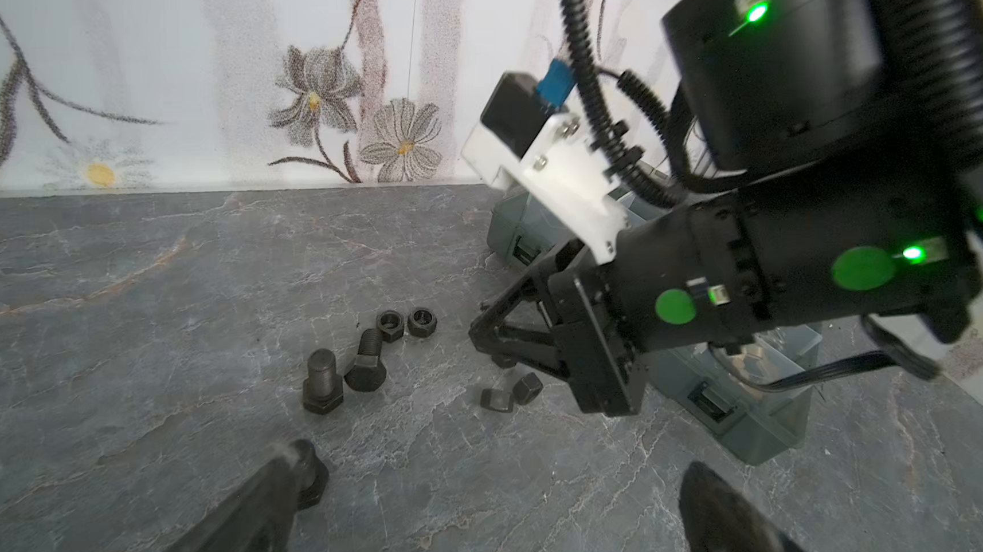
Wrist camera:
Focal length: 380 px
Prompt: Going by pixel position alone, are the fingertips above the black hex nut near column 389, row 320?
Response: no

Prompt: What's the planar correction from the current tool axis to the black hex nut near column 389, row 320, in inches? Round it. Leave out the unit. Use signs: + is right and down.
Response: -3, 4

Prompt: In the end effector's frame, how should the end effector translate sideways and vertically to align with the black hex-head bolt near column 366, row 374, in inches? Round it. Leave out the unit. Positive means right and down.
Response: -3, 4

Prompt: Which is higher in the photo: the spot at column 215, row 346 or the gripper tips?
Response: the spot at column 215, row 346

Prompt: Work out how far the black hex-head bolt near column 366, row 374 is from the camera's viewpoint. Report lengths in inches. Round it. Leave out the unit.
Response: 10

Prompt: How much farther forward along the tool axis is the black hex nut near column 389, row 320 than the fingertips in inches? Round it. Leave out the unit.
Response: 8

